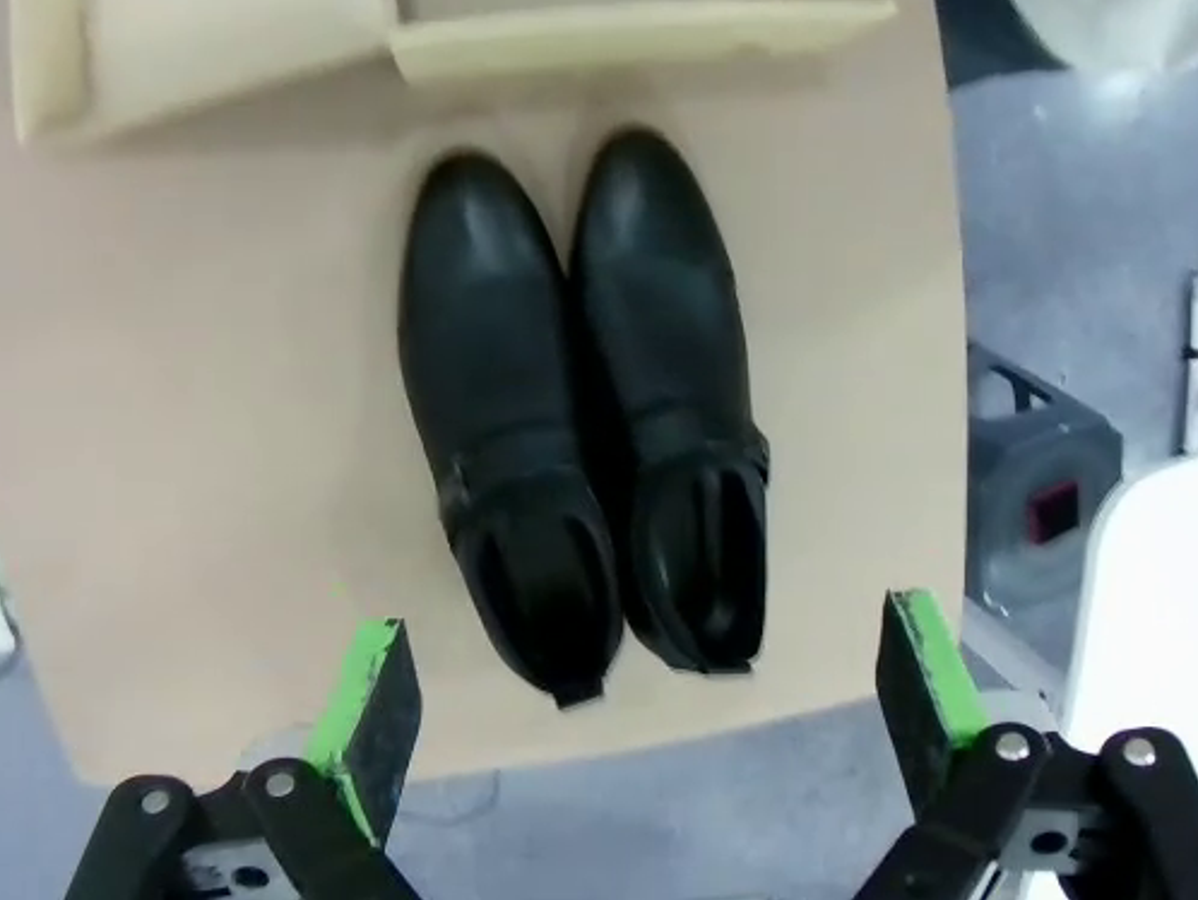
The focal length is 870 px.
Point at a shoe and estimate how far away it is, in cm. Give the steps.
Position in the image: (484, 309)
Opposite edges: (453, 158), (548, 693)
Size in the image = sqrt((548 - 453)^2 + (693 - 158)^2) = 543 px
Physical size ≈ 25.4 cm
Depth = focal length * physical size / size in the image = 870 * 25.4 / 543 = 40.7 cm
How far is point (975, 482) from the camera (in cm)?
104.5
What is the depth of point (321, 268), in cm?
43.6
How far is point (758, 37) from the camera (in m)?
0.379
